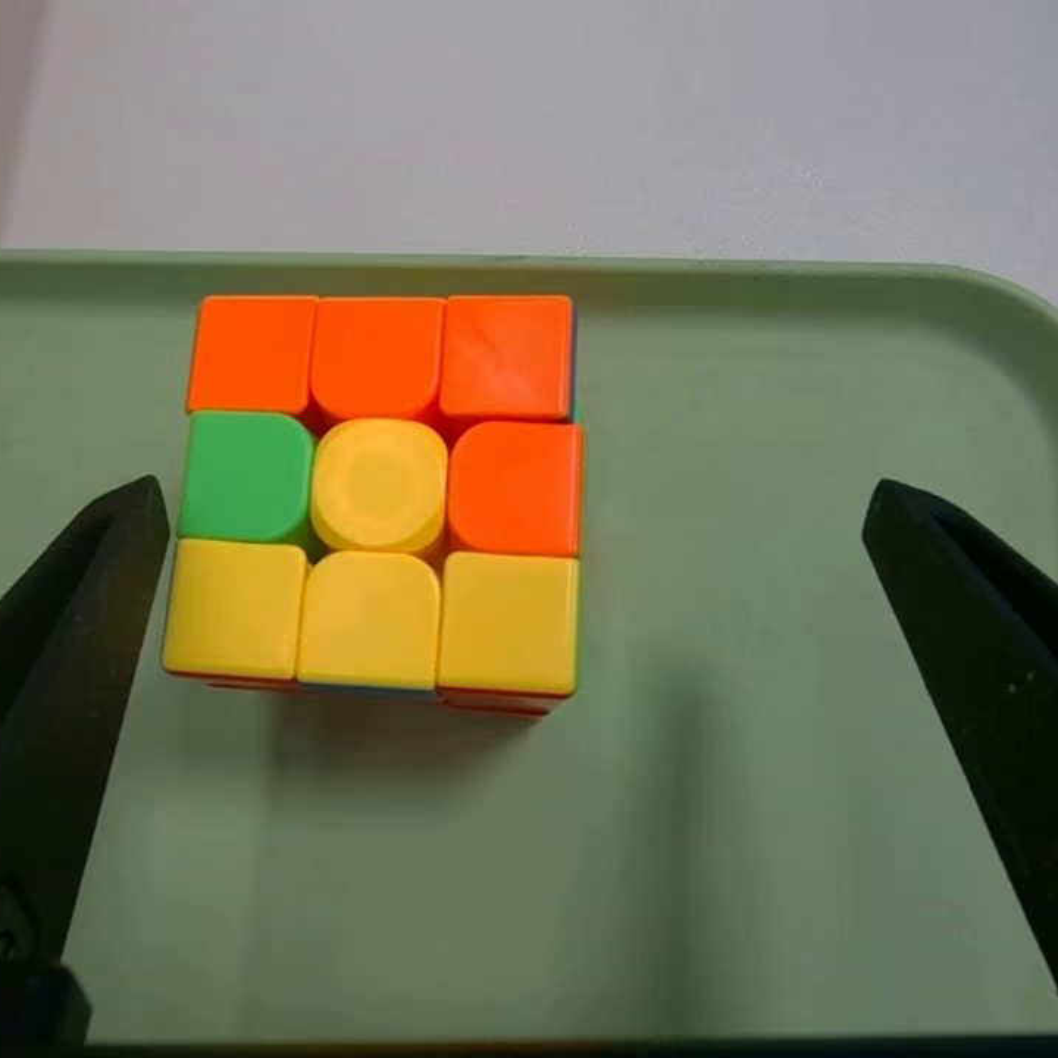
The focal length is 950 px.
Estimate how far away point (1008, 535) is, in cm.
17.6
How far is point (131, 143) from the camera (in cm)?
21.6
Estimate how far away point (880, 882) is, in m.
0.16
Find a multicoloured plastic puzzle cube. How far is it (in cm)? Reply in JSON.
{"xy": [375, 485], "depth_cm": 12.9}
